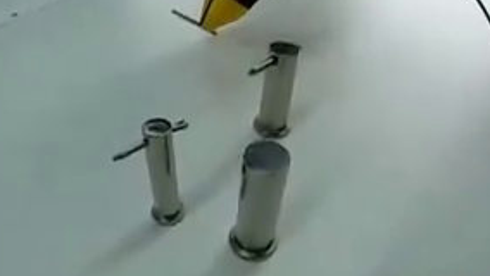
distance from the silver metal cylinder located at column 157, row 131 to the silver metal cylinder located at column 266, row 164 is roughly 5.2 centimetres
